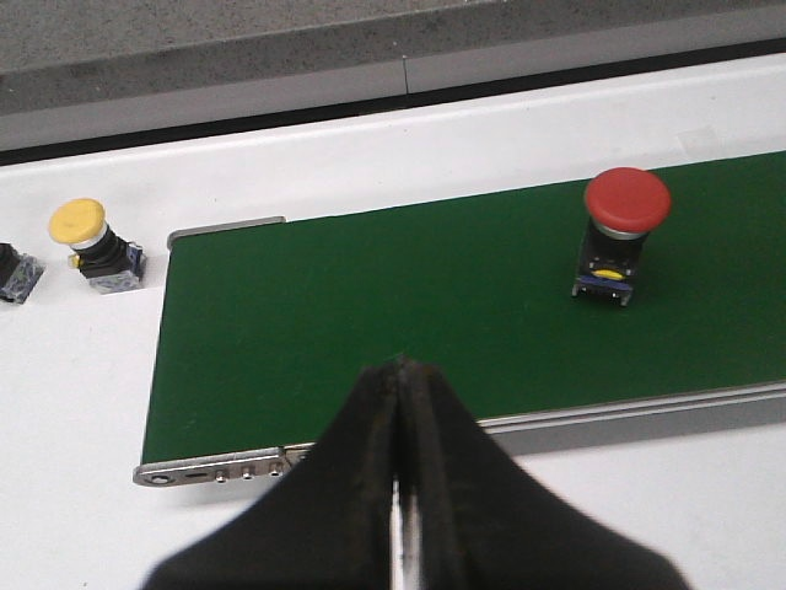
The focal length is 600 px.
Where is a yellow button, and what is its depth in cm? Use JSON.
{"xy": [77, 221], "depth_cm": 40.8}
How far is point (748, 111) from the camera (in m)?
0.497
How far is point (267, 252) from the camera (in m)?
0.385
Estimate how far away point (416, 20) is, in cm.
46.4
